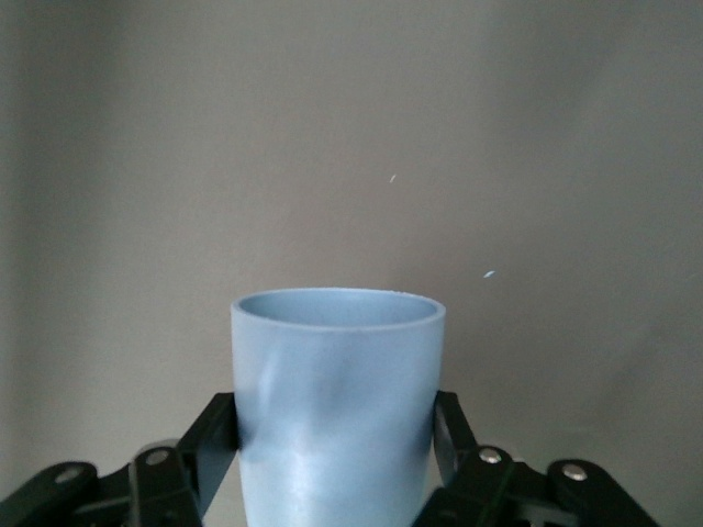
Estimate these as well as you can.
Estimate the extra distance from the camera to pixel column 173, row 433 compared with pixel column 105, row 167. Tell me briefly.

15.8 cm farther.

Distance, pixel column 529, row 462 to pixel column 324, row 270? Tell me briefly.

About 40.2 cm.

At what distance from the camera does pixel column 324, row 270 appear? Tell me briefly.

The depth is 49.2 cm.

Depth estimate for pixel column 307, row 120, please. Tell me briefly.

Maybe 42.4 cm.

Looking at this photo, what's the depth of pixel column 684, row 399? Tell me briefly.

Pixel column 684, row 399 sits about 52.8 cm away.

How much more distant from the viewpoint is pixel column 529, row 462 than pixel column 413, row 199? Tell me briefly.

I'd say 14.0 cm.

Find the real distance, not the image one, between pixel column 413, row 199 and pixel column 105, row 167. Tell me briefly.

Straight line: 33.4 cm.

